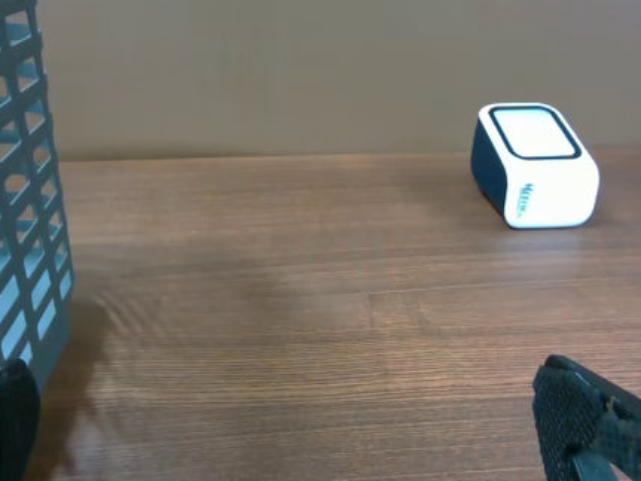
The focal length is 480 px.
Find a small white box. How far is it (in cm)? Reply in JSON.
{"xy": [536, 176], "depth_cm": 43.9}
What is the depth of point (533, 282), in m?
0.40
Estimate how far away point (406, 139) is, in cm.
62.9
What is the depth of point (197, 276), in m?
0.41
